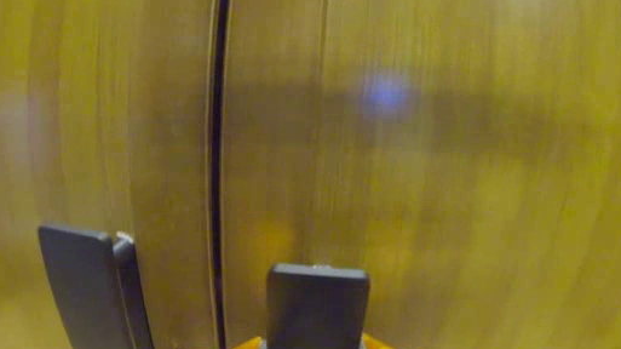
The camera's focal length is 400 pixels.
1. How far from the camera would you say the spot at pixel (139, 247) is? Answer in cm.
Measured from the camera, the spot at pixel (139, 247) is 14.5 cm away.
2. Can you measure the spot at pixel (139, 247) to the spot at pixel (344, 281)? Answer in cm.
Measured in 3D, the distance from the spot at pixel (139, 247) to the spot at pixel (344, 281) is 8.5 cm.
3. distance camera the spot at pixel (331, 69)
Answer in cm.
The depth of the spot at pixel (331, 69) is 12.4 cm.
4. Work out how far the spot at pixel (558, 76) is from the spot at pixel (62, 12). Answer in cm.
The spot at pixel (558, 76) and the spot at pixel (62, 12) are 19.6 cm apart.
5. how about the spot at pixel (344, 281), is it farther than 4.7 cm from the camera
Yes
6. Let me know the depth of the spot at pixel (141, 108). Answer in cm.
The depth of the spot at pixel (141, 108) is 13.0 cm.
